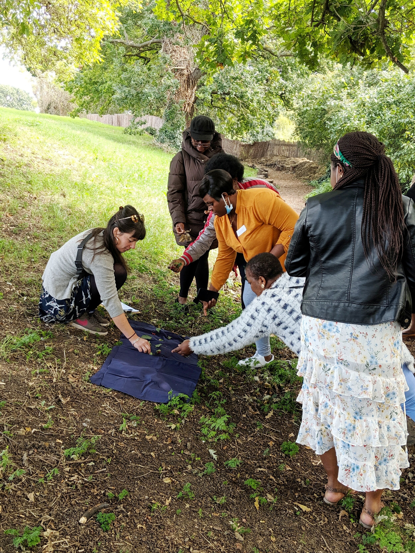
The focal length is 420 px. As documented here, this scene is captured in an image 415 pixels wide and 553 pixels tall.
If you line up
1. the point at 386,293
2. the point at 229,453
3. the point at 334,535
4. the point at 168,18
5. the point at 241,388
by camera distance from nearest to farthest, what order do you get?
the point at 386,293 < the point at 334,535 < the point at 229,453 < the point at 241,388 < the point at 168,18

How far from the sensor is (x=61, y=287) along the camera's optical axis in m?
3.52

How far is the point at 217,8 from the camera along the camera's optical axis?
677cm

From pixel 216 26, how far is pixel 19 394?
5.37 metres

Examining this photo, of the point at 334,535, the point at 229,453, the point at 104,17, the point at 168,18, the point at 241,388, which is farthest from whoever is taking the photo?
the point at 104,17

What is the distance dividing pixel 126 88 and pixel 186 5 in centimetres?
968

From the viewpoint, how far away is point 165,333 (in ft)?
13.3

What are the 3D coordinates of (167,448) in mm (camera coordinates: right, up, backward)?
(-268, -1138, -2762)

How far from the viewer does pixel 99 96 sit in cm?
1927

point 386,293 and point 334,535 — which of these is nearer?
point 386,293

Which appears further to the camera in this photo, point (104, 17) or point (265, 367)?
point (104, 17)

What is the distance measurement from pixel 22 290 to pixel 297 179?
18.8 m

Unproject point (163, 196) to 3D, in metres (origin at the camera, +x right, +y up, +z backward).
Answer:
(-1.00, 1.82, -9.43)

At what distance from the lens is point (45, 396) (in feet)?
9.57

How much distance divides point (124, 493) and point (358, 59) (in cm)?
522

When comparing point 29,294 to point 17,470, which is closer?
point 17,470

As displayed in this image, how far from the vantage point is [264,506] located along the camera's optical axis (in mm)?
2439

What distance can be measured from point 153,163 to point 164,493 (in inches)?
508

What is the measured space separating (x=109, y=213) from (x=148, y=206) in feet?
5.03

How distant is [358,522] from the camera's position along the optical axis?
7.77 ft

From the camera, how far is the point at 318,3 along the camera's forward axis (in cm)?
470

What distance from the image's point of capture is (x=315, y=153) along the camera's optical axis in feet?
76.6

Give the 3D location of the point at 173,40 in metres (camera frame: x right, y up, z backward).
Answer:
(-1.28, 8.94, -15.78)
